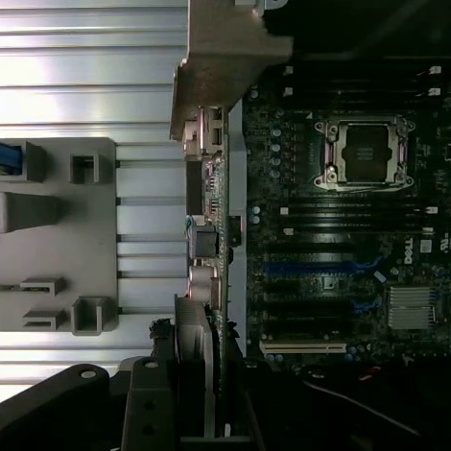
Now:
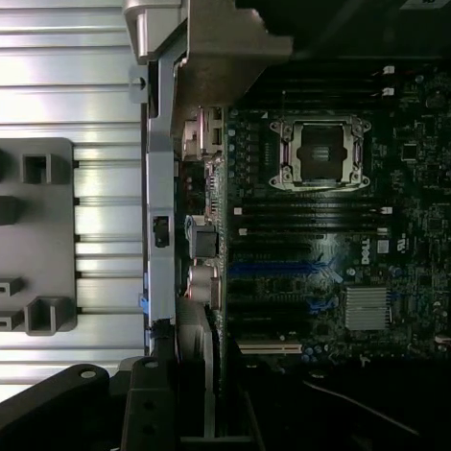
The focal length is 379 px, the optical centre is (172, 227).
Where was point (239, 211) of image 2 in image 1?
[285, 211]
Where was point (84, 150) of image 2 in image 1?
[127, 149]
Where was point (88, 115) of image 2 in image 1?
[131, 115]
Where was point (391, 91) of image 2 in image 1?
[437, 91]
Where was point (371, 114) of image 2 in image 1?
[416, 114]
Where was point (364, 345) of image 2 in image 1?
[406, 345]
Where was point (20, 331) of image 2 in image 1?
[64, 331]
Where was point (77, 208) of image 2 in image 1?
[119, 208]
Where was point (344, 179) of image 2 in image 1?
[388, 179]
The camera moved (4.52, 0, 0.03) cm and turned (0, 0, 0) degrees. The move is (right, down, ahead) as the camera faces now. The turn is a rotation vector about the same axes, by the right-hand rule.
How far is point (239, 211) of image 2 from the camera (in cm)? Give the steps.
In image 1: (285, 211)
Lens distortion: small
Corrected for the turn = (285, 211) rotated by (0, 0, 0) degrees = (285, 211)
Parallax in x = 285 - 239 = 46 px
Pixels from centre = 285 - 172 = 113 px
Depth = (focal length · move right - pixels from centre · move ahead) / parallax = (379 · 4.52 - 113 · 0.03) / 46 = (1713.08 - 3.39) / 46 = 1709.69 / 46 = 37.2 cm
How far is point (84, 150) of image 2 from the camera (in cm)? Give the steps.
In image 1: (127, 149)
Lens distortion: small
Corrected for the turn = (127, 149) rotated by (0, 0, 0) degrees = (127, 149)
Parallax in x = 127 - 84 = 43 px
Pixels from centre = 127 - 172 = -45 px
Depth = (focal length · move right - pixels from centre · move ahead) / parallax = (379 · 4.52 - (-45) · 0.03) / 43 = (1713.08 - (-1.35)) / 43 = 1714.43 / 43 = 39.9 cm
